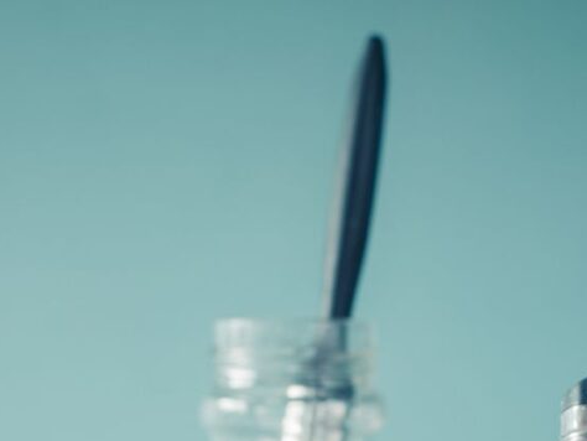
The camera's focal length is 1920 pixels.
What's the distance between the narrow paintbrush seen at (338, 291) and the black paintbrush handle seen at (357, 182)?
37mm
